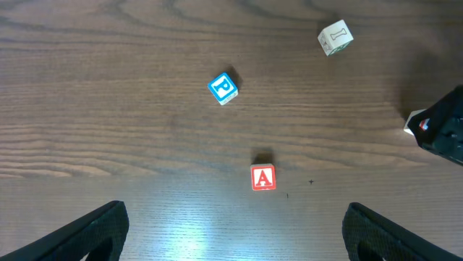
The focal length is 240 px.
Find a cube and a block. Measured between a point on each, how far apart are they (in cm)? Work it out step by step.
Cube: at (262, 170), depth ≈ 30.0 cm
Block: at (335, 36), depth ≈ 30.1 cm
Difference in the image plane ≈ 19.6 cm
Depth difference = 30.1 - 30.0 = 0.1 cm
Straight-line distance = sqrt(difference in the image plane^2 + depth difference^2) = sqrt(19.6^2 + 0.1^2) = 19.6 cm
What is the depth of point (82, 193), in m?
0.343
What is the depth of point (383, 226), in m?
0.072
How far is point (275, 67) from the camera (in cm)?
33.4
